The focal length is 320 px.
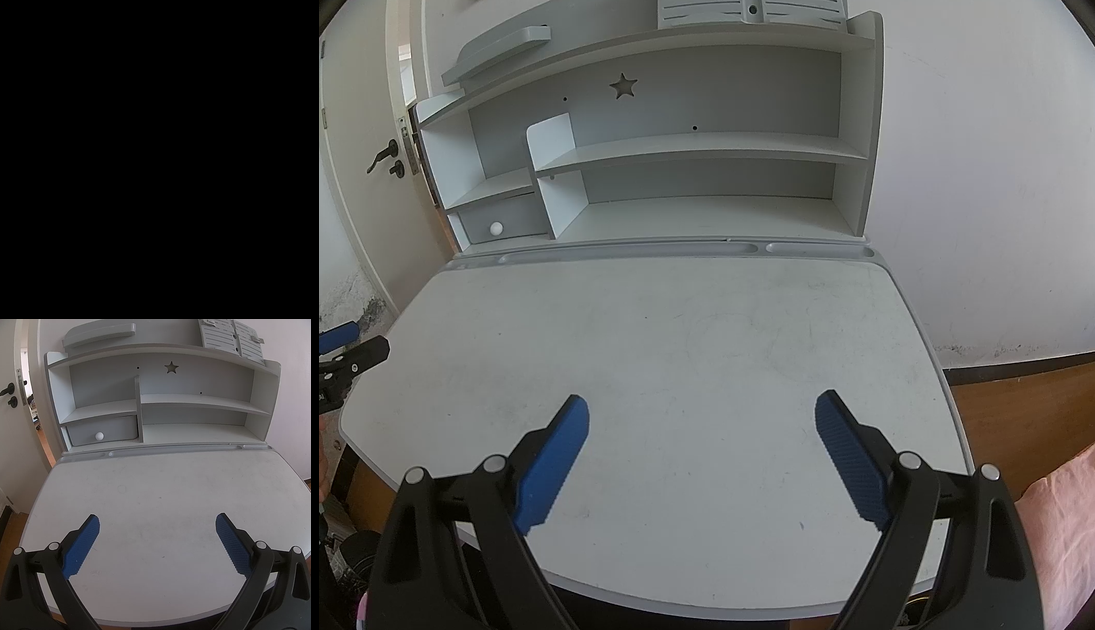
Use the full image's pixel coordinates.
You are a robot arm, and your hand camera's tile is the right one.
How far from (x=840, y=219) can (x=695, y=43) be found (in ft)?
1.215

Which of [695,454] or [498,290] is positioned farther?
[498,290]

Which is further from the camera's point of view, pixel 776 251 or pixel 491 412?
pixel 776 251

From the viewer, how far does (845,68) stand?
1.138 feet

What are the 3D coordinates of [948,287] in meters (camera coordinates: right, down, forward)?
(0.659, -0.075, 0.675)

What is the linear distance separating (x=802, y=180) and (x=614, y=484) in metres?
0.541

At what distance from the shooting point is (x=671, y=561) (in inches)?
6.11

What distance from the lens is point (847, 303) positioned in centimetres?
32.3

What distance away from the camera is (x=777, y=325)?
0.998 ft

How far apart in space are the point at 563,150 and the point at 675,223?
25.1 centimetres

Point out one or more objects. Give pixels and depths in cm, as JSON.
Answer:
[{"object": "desk", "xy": [675, 337], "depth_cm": 30.0}]

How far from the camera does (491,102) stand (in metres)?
0.420

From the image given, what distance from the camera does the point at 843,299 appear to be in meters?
0.328

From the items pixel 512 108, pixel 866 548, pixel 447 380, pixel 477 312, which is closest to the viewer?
pixel 866 548

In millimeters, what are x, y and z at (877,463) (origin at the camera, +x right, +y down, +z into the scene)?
(44, 38, 67)

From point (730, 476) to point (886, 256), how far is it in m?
0.659

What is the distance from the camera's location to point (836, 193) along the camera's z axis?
1.647 ft

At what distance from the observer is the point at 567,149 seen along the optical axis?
0.477 metres
